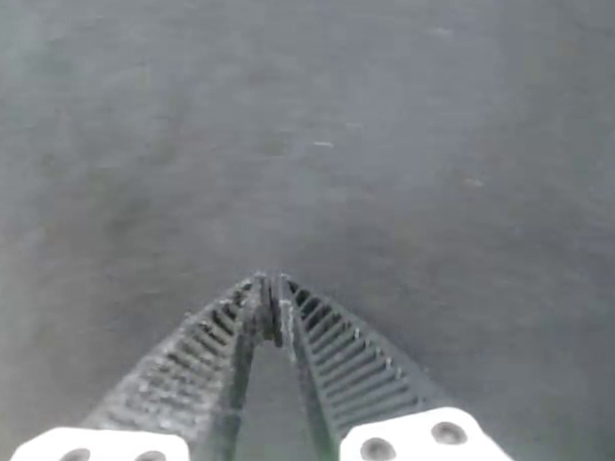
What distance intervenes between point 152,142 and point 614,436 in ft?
0.567

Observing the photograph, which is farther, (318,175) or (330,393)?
(318,175)

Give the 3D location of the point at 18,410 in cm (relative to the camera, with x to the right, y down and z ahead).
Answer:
(-9.0, 5.7, 14.4)

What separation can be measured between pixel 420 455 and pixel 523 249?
92 millimetres

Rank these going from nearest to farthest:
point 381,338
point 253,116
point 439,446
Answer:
point 439,446 → point 381,338 → point 253,116

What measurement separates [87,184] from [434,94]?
112 millimetres

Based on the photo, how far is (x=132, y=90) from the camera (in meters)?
0.143

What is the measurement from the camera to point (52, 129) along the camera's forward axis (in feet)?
0.470

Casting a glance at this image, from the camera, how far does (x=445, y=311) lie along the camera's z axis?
0.473 feet

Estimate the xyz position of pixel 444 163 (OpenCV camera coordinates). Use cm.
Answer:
(4.3, -2.1, 14.4)

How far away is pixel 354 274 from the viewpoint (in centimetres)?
14.4

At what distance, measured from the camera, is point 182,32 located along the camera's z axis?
0.467 ft

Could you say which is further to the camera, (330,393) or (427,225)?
(427,225)

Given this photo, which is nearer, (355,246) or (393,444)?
(393,444)

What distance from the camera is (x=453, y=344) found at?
14.4 centimetres

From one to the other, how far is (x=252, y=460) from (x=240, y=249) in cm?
6.4

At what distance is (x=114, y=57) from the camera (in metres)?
0.143

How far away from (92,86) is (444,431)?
13.6cm

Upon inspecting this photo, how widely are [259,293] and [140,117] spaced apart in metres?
0.069

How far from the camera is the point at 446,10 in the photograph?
14.3 centimetres

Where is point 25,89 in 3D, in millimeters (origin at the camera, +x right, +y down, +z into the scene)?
(-87, -44, 143)

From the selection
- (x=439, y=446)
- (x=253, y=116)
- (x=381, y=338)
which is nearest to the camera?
(x=439, y=446)

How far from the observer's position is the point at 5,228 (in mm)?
144
